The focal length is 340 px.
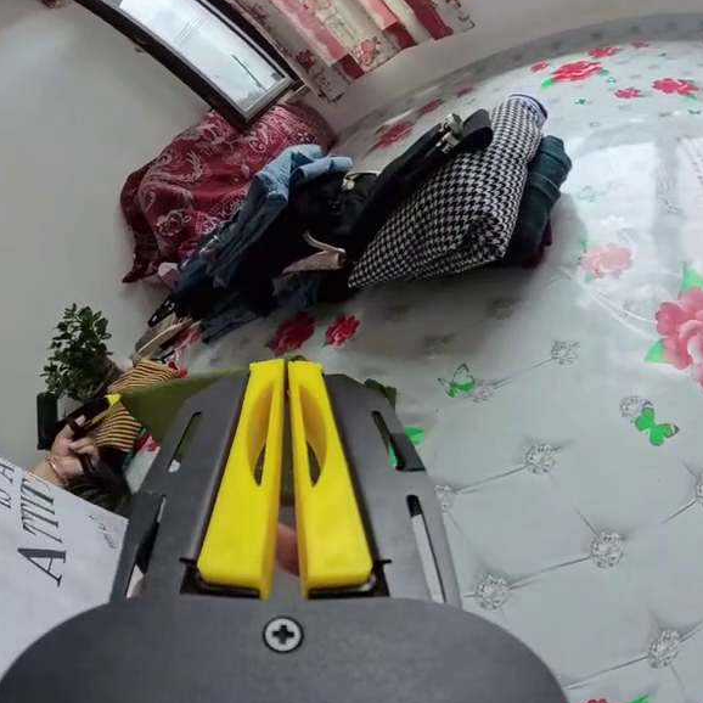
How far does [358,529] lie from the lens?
0.220 ft

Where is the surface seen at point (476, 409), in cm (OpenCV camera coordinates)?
(15.7, 6.9, 41.9)

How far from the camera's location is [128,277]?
148.7 centimetres

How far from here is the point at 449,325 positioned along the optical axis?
0.53 metres

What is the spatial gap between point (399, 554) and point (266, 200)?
2.027ft

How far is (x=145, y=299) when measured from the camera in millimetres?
1582

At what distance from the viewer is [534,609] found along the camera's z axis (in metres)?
0.24

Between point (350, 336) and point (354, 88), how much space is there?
1516 mm

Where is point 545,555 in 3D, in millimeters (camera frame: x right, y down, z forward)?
(196, 184, 272)

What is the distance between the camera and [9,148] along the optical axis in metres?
0.96

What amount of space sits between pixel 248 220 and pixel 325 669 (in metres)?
0.72

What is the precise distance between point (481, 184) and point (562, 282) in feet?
0.61

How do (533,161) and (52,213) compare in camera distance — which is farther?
(52,213)

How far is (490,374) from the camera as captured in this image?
43.9cm

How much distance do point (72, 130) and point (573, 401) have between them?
7.414 feet

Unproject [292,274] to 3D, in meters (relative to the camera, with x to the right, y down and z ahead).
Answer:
(-0.119, -0.163, 0.704)

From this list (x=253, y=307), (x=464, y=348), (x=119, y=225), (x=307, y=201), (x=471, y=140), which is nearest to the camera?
(x=471, y=140)

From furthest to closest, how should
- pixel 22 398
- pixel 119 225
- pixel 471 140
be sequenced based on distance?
1. pixel 119 225
2. pixel 22 398
3. pixel 471 140

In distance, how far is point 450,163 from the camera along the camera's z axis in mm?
416

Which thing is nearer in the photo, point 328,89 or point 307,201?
point 307,201

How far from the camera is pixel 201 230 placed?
1.33m

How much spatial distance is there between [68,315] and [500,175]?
142.6 centimetres

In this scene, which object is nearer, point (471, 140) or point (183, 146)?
point (471, 140)
